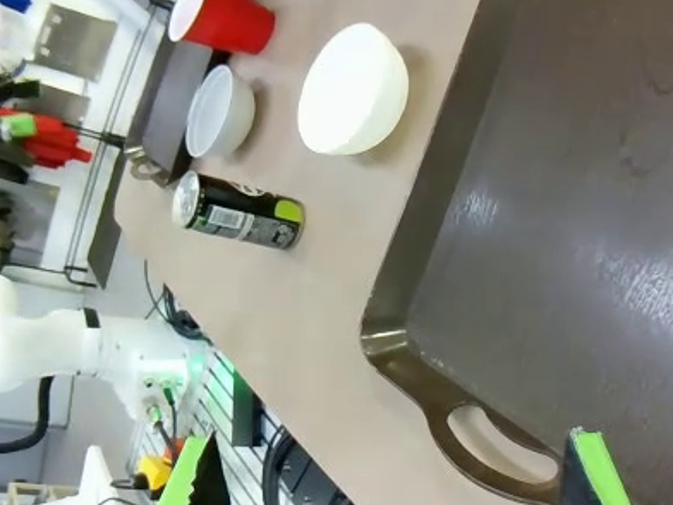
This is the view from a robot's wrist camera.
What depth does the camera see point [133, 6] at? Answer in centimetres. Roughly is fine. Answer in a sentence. Looking through the camera, point [133, 6] is about 404 cm away.
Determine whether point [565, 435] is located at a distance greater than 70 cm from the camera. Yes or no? no
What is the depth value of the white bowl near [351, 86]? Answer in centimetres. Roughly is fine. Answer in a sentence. The white bowl near [351, 86] is at a depth of 49 cm.
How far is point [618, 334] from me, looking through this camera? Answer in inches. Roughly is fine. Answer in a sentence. The distance from the camera to point [618, 334] is 12 in.
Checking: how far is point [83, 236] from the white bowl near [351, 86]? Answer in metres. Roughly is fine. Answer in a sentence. Measured point to point, point [83, 236] and the white bowl near [351, 86] are 4.46 m apart.
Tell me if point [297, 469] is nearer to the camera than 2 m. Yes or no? yes
